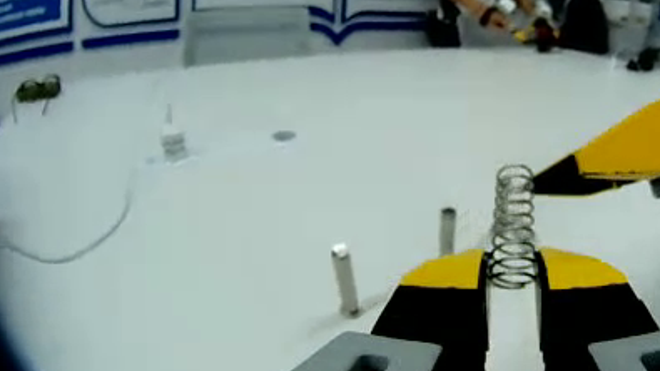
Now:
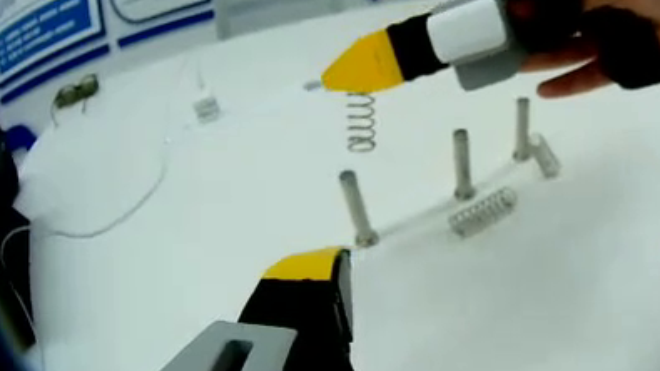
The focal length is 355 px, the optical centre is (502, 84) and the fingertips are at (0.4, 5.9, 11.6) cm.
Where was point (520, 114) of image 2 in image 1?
[499, 195]
